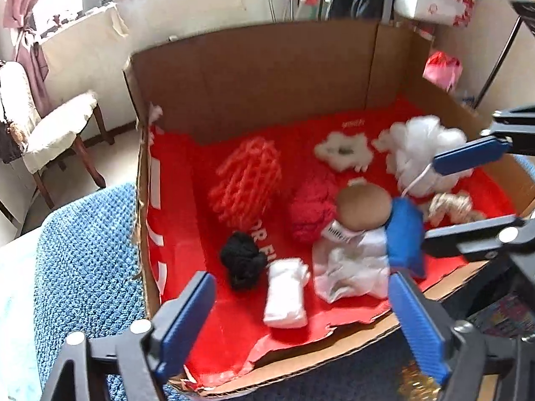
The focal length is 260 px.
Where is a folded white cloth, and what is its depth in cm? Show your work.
Pixel: (286, 292)
Endpoints: (267, 292), (303, 294)
Apparent size = √((303 - 267)² + (294 - 292)²) = 36 px
True size ≈ 2.4 cm
Depth = focal length × true size / apparent size = 260 × 2.4 / 36 = 17.3 cm
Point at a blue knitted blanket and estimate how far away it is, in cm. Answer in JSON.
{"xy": [82, 258], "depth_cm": 17.7}
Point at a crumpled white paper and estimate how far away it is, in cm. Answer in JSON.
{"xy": [351, 263], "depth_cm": 18.2}
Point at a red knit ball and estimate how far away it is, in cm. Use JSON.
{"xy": [311, 208], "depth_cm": 19.2}
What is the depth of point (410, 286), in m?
0.091
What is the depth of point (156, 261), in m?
0.145
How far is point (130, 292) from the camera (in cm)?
16.9
